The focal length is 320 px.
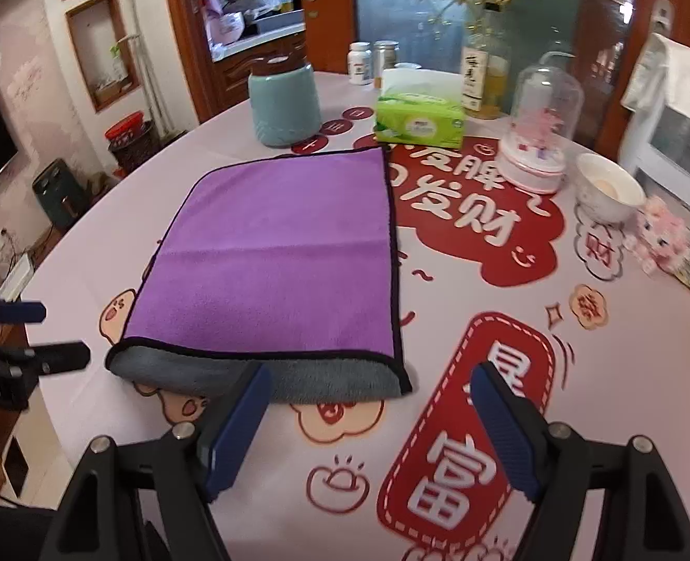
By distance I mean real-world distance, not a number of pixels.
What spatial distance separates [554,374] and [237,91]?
164.1cm

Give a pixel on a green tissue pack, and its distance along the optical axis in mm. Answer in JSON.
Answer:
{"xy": [419, 122], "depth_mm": 414}

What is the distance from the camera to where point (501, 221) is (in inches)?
13.47

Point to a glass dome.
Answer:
[544, 120]

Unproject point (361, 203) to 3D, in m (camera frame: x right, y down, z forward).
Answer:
(0.018, -0.090, 0.367)

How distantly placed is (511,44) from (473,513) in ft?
2.248

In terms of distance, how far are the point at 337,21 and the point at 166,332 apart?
788 millimetres

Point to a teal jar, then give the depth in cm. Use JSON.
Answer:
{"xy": [284, 101], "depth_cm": 41.0}

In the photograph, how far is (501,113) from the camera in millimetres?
517

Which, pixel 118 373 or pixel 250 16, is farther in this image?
pixel 250 16

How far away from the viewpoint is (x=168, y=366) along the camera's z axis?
0.255 m

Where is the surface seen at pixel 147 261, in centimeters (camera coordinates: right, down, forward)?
(-25.6, -2.4, 35.4)

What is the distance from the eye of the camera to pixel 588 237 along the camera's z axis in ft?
1.046

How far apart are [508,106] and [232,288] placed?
592 mm

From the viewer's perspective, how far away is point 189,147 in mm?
528

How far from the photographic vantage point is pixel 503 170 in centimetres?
38.8

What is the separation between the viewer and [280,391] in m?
0.238

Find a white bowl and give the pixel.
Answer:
(606, 190)

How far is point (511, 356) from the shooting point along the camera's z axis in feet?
0.806

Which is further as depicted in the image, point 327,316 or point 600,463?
point 327,316
